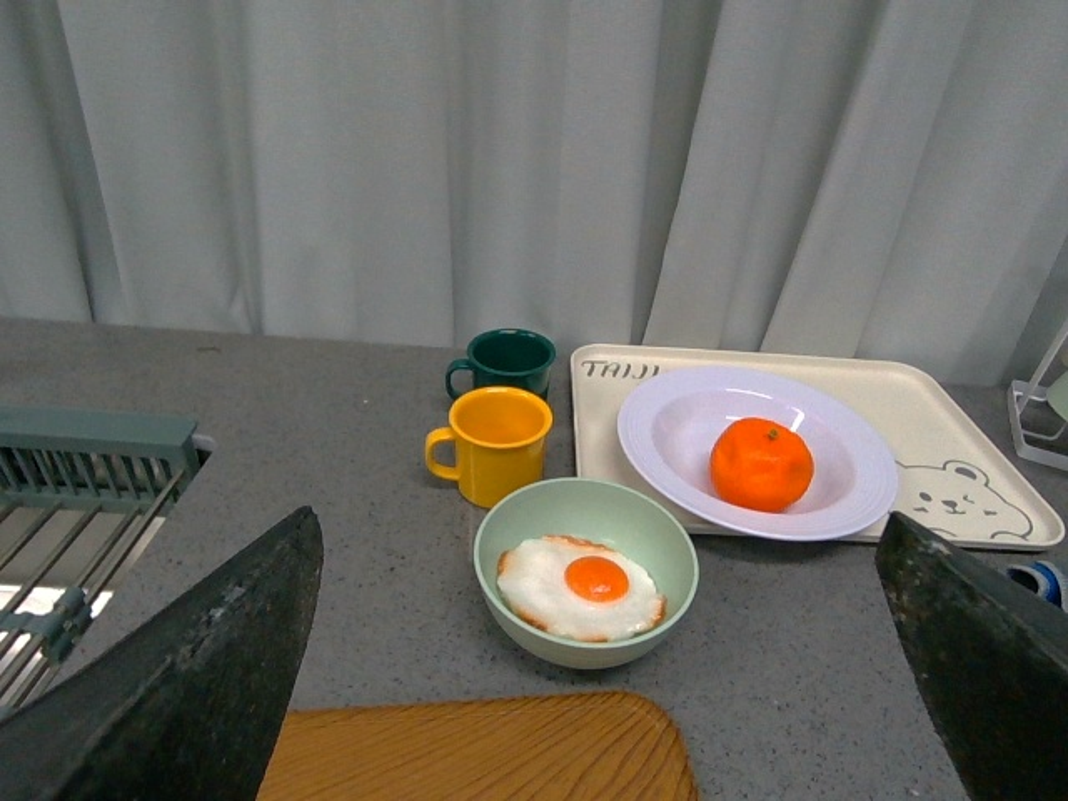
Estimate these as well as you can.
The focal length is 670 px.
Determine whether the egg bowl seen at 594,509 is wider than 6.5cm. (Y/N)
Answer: Y
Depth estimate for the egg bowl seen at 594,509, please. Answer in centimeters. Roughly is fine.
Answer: around 46cm
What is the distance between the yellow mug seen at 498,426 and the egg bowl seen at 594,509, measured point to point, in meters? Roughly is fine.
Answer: around 0.11m
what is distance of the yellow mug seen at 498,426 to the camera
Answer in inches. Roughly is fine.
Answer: around 21in
